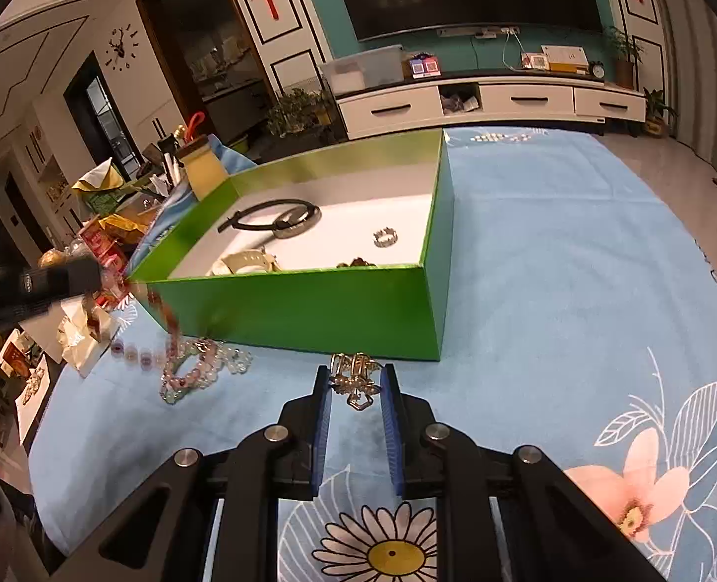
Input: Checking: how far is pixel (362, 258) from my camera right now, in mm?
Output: Around 261 millimetres
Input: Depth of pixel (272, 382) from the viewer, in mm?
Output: Around 195 millimetres
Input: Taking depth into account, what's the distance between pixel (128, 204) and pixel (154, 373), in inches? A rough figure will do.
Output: Around 19 inches
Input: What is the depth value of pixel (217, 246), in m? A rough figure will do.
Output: Around 0.34 metres
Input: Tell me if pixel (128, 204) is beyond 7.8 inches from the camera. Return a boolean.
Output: True
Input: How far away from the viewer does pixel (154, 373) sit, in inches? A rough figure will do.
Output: Around 9 inches
